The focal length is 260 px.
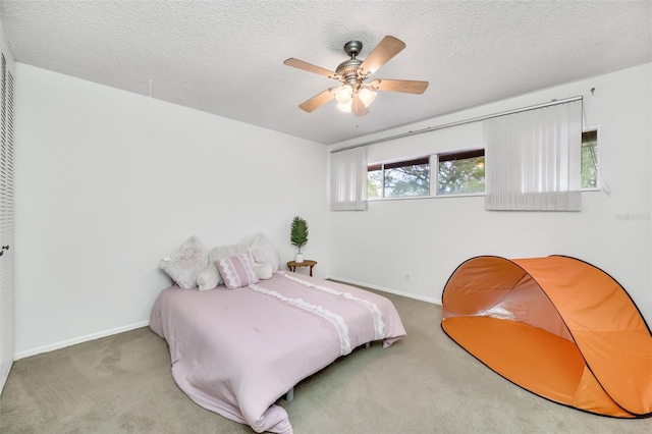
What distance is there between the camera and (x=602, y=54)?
216cm

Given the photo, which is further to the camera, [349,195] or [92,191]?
[349,195]

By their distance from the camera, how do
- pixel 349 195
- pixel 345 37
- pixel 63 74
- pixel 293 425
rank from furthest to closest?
pixel 349 195 > pixel 63 74 > pixel 345 37 > pixel 293 425

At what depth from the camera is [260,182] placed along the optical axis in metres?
3.95

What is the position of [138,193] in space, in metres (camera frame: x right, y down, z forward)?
(-2.05, -0.26, 2.86)

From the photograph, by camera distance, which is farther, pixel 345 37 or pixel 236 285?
pixel 236 285

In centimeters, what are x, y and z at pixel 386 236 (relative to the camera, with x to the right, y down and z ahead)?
(95, 31, 410)

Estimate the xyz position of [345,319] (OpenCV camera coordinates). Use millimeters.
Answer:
(160, 823, 2109)

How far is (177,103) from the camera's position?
310 cm

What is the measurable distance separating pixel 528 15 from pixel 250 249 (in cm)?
348

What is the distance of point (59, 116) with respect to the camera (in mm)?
2424

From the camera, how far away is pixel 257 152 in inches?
154

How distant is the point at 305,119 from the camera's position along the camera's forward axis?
362 centimetres

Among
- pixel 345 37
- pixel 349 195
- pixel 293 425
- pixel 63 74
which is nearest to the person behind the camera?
pixel 293 425

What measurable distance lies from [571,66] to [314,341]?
10.5ft

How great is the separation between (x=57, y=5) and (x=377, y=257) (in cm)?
409

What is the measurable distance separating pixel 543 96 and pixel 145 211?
14.7ft

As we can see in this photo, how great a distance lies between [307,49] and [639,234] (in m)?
3.30

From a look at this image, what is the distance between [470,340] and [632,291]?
1.47 meters

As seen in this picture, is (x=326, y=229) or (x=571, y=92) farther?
(x=326, y=229)

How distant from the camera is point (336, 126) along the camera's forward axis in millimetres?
3916

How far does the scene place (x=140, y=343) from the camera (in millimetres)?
2488

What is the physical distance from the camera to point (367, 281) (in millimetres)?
4348
